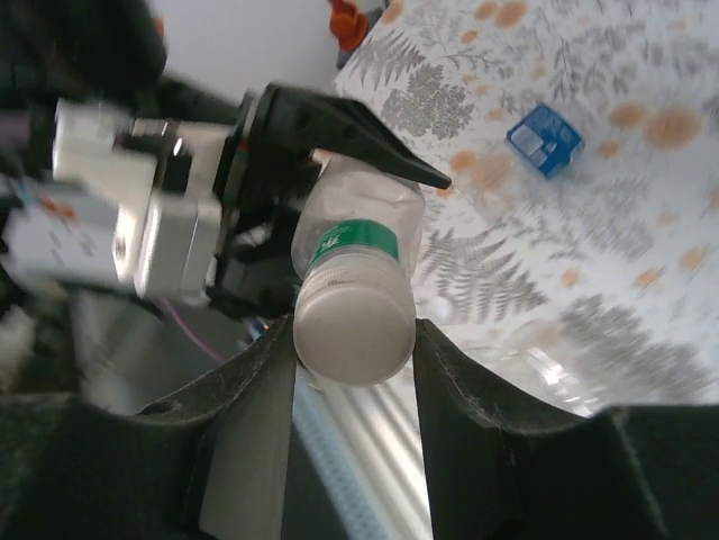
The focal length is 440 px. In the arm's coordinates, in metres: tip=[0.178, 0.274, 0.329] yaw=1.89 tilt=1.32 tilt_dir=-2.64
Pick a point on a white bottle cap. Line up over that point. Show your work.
White bottle cap: at (355, 314)
Going straight down, the gripper lands at: (356, 325)
Error right in the image ≈ 0.010 m
Error up in the image ≈ -0.001 m
Image right, in the arm's axes = (cos(yaw), sin(yaw)) = (cos(1.89), sin(1.89)) = (-0.314, 0.949)
Image up, in the arm's axes = (-sin(yaw), cos(yaw)) = (-0.949, -0.314)
Move = error right * image right + error up * image up = 0.010 * (-0.314, 0.949) + (-0.001) * (-0.949, -0.314) = (-0.002, 0.010) m
Target = tip + move = (0.178, 0.274) + (-0.002, 0.010) = (0.176, 0.284) m
Length of the move = sqrt((-0.002)^2 + 0.010^2) = 0.010 m
Lined up before moving (within 0.02 m)? 0.010 < 0.02, so yes
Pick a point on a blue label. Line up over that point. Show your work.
Blue label: at (545, 140)
Going straight down, the gripper lands at: (356, 325)
Error right in the image ≈ 0.031 m
Error up in the image ≈ 0.231 m
Image right, in the arm's axes = (cos(yaw), sin(yaw)) = (cos(1.89), sin(1.89)) = (-0.314, 0.949)
Image up, in the arm's axes = (-sin(yaw), cos(yaw)) = (-0.949, -0.314)
Move = error right * image right + error up * image up = 0.031 * (-0.314, 0.949) + 0.231 * (-0.949, -0.314) = (-0.229, -0.043) m
Target = tip + move = (0.178, 0.274) + (-0.229, -0.043) = (-0.051, 0.231) m
Length of the move = sqrt((-0.229)^2 + (-0.043)^2) = 0.233 m
Lined up before moving (within 0.02 m)? 0.233 >= 0.02, so no
